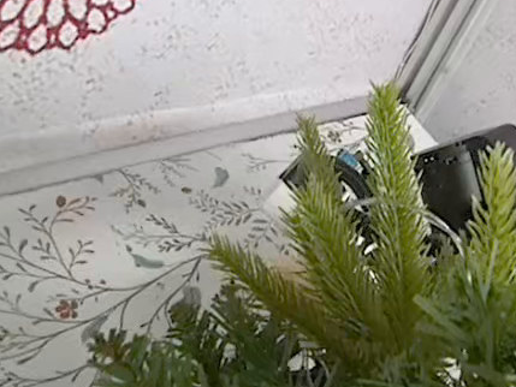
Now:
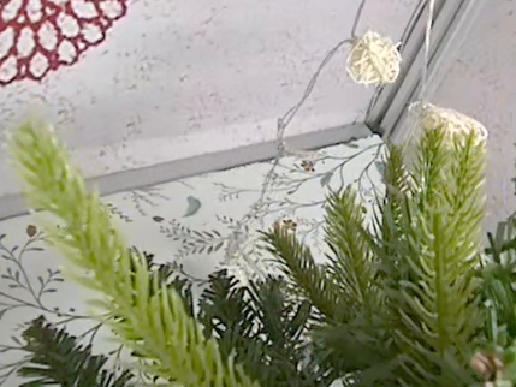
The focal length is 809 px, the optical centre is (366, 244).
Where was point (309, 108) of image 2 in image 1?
[336, 77]
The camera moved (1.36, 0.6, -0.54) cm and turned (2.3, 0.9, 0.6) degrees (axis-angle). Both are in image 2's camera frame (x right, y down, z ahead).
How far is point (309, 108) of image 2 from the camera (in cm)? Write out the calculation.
In image 1: (336, 77)
Lens distortion: small, but non-square pixels can throw off triangulation
Estimated depth: about 80.9 cm
